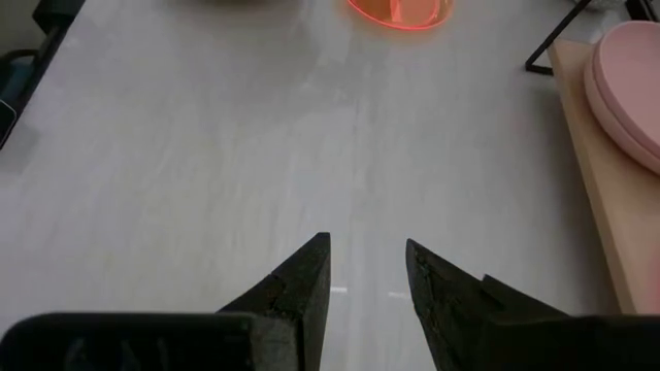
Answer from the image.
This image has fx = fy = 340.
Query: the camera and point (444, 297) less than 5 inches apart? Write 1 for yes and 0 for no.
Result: 1
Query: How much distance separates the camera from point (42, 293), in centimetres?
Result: 23.5 centimetres
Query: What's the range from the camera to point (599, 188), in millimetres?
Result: 299 millimetres
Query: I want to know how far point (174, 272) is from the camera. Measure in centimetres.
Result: 25.5 centimetres
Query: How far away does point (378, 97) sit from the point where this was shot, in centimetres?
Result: 35.8 centimetres
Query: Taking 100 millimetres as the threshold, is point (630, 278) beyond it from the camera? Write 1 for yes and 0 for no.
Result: 1
